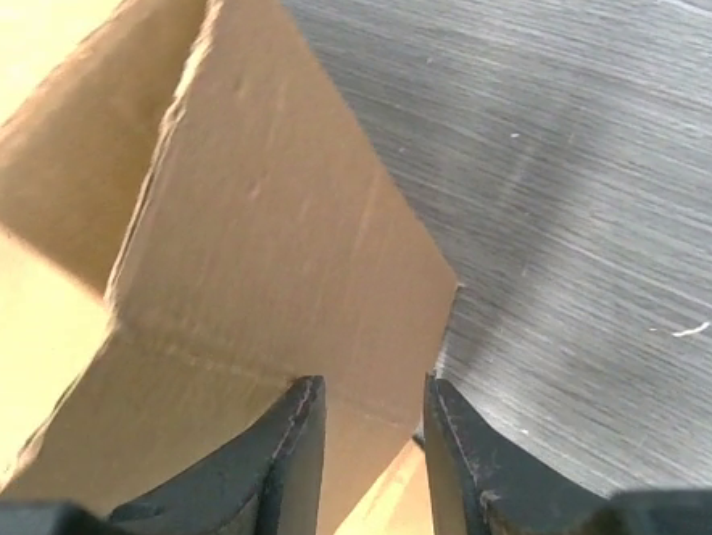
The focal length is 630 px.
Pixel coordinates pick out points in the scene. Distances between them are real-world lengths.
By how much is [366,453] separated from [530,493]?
162mm

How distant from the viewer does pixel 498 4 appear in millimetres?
270

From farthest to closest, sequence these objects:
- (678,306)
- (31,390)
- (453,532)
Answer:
1. (31,390)
2. (678,306)
3. (453,532)

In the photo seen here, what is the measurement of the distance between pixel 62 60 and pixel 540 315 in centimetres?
19.4

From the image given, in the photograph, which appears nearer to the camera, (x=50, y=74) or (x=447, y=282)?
(x=50, y=74)

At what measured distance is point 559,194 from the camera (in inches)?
9.75

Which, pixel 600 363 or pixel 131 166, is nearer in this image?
pixel 131 166

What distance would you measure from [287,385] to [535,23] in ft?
0.62

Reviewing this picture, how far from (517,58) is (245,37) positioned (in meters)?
0.18

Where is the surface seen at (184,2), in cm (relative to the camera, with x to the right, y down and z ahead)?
(-2.7, -4.2, 10.3)

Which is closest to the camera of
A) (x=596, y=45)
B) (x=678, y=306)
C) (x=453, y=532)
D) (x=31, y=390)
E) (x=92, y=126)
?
(x=453, y=532)

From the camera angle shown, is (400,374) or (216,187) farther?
(400,374)

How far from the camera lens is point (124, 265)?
102mm

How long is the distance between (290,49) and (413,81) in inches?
6.69

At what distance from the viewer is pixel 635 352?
0.745 ft

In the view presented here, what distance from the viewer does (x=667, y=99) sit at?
23.4 centimetres

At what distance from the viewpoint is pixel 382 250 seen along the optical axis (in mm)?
189

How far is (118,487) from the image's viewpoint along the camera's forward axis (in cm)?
12.0

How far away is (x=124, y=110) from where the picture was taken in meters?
0.10

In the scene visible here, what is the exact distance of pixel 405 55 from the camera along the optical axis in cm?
28.7

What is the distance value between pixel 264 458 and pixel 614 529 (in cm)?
6.6

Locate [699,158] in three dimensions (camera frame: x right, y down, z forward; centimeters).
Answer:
(12.5, -3.9, 22.7)

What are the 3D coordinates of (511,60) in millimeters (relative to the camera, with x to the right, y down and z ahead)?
(64, -85, 264)
